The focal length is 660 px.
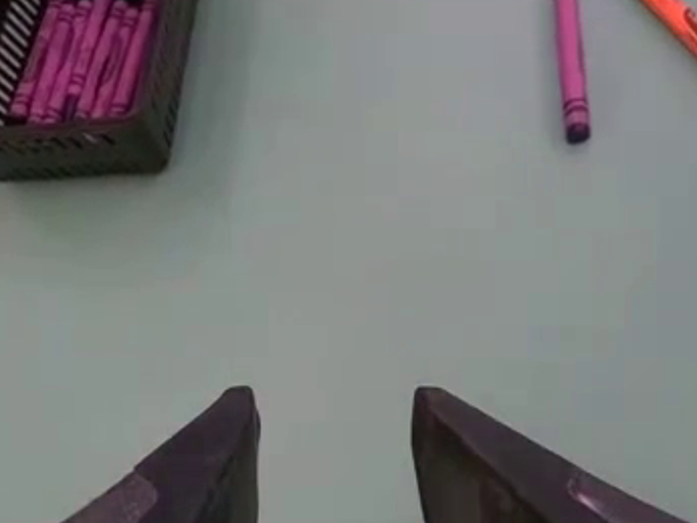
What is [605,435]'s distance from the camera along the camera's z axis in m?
0.22

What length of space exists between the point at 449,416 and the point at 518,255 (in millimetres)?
169

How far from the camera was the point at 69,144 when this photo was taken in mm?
243

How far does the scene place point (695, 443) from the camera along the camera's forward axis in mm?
217

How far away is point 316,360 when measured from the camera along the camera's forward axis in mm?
240

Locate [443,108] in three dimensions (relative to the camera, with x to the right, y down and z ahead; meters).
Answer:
(0.039, -0.064, 0.289)

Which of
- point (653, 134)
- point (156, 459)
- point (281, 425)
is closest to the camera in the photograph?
point (156, 459)

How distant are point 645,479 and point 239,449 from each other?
0.18 m

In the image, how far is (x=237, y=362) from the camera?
242 millimetres

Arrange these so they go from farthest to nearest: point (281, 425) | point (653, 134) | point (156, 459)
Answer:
point (653, 134), point (281, 425), point (156, 459)

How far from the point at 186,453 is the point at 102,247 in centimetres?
21.3

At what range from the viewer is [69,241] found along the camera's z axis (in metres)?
0.27

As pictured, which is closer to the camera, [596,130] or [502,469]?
[502,469]

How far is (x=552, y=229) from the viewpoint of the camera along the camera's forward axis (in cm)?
25.7

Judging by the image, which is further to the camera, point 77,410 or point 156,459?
point 77,410

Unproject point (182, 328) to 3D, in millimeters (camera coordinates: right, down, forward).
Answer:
(-65, 26, 250)

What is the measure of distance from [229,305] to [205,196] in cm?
5.4

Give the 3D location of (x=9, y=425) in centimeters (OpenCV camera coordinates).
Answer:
(-13.2, 6.3, 23.6)

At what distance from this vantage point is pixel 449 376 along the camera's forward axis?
0.23 m

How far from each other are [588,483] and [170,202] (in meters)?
0.23

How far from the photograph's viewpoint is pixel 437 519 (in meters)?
0.09

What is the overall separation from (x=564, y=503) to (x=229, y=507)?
36 millimetres

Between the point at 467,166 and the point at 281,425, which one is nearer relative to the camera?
the point at 281,425
